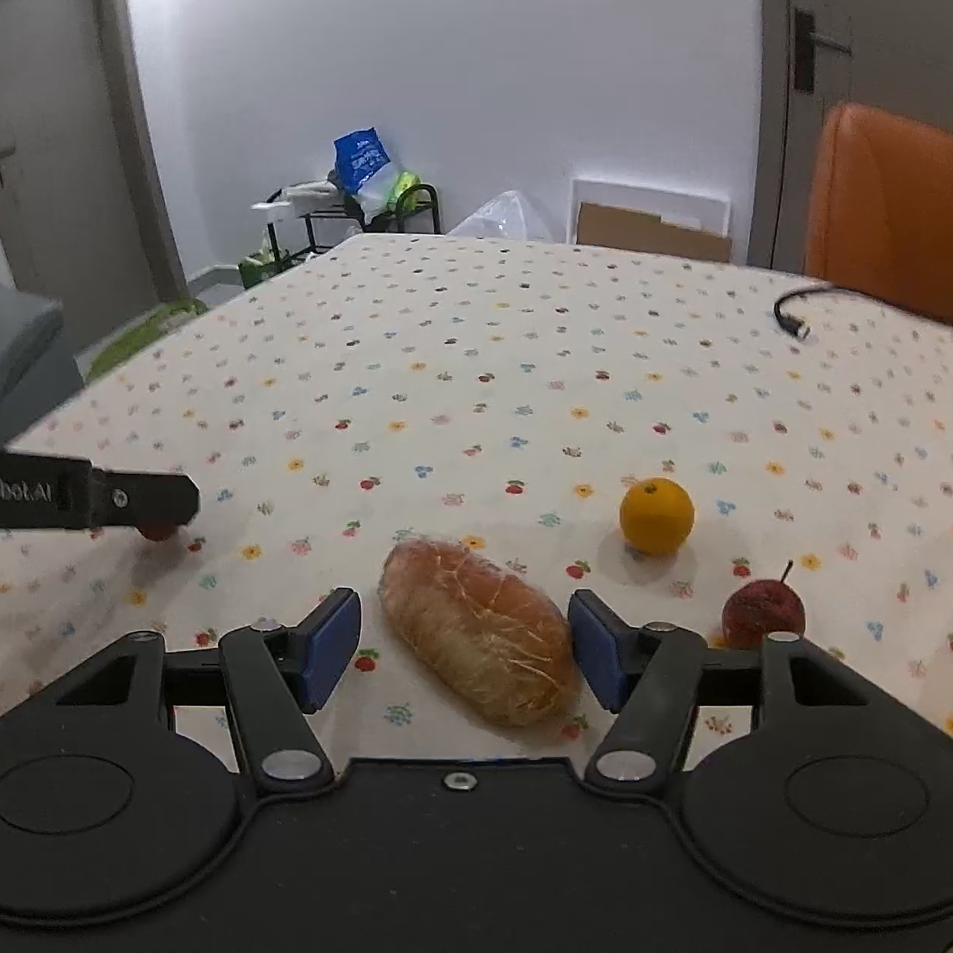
need width of the wrapped bread roll
No need to be exact. Write numbers in words. thirty-seven millimetres
I want to know how far the wrapped bread roll is from the camera. No need to be exact. Write numbers in words. one hundred forty-nine millimetres
